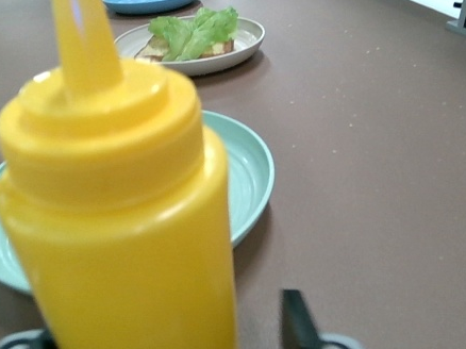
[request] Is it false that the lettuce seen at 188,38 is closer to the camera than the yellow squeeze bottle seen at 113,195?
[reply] Yes.
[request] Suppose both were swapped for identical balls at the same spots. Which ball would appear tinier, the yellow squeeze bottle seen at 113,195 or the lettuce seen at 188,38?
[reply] The lettuce.
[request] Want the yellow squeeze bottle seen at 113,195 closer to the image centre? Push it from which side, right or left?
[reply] Left.
